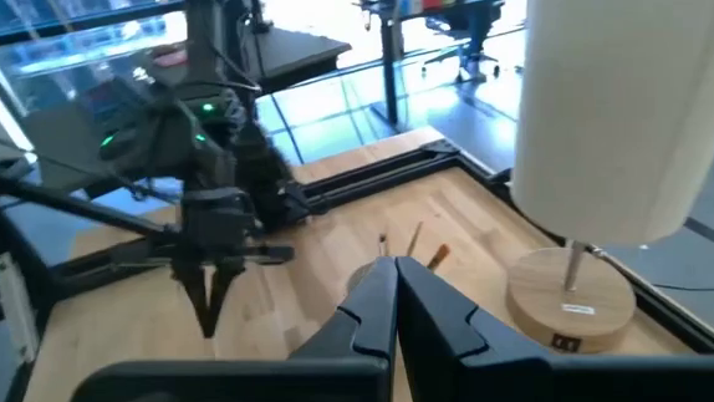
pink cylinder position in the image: No pink cylinder in this image
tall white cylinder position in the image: 615,102
